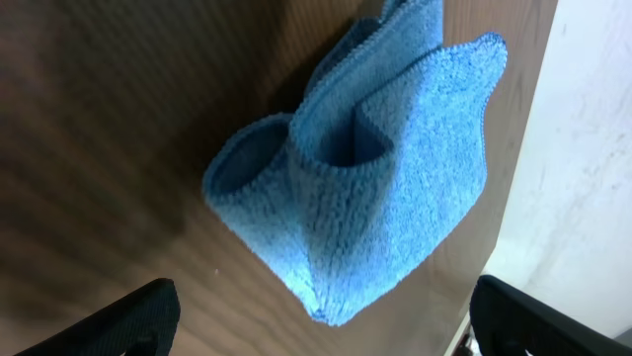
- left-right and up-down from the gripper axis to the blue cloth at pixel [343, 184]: 8 millimetres to the right and 28 millimetres up
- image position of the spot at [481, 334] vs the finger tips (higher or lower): lower
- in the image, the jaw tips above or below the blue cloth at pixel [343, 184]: below
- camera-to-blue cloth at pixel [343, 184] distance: 98 millimetres
